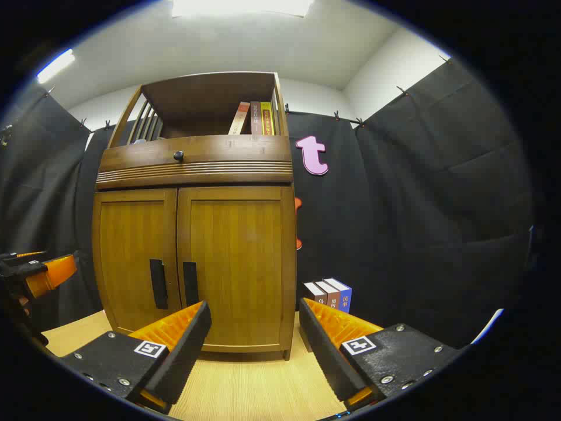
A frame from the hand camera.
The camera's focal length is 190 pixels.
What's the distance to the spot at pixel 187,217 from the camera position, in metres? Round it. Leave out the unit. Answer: 0.40
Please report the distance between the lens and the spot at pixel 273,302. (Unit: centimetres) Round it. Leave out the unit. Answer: 41
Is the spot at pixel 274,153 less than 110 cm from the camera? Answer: yep
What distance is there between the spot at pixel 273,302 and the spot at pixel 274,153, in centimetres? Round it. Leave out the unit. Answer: 43
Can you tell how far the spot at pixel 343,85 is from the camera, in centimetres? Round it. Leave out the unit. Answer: 180
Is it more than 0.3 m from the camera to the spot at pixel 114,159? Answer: yep
